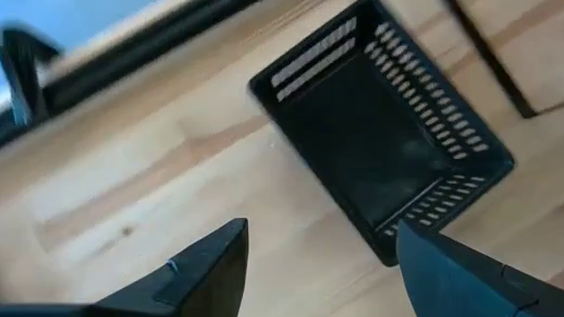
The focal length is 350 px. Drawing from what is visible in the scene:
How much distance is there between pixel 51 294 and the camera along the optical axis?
285 mm

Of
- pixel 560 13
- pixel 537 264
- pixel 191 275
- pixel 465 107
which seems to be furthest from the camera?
pixel 560 13

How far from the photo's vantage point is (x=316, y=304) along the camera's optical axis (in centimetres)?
27.4

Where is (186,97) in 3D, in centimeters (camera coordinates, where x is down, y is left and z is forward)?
(-5.1, 8.0, 30.3)

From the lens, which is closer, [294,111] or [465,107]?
[465,107]

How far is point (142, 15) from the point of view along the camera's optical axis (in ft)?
1.009

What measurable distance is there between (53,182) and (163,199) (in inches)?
3.70

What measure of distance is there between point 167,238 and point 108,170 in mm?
75

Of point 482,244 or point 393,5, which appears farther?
point 393,5

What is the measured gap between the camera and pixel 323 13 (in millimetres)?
308

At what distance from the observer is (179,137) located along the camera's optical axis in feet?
0.978

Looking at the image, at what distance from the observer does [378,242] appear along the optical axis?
0.785ft

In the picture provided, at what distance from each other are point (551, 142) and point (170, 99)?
0.321m

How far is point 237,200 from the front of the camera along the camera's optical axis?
0.288 m

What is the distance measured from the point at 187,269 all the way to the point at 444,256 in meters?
0.056

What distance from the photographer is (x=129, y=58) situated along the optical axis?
29.8 centimetres

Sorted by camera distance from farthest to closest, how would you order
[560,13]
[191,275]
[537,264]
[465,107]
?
[560,13] > [537,264] > [465,107] > [191,275]

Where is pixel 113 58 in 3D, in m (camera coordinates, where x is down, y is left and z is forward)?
(-0.082, 0.137, 0.297)

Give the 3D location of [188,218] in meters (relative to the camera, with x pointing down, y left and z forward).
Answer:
(0.049, 0.075, 0.288)

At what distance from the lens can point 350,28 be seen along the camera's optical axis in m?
0.264

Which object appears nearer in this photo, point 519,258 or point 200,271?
point 200,271

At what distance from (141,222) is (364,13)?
237 mm

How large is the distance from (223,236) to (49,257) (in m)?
0.272
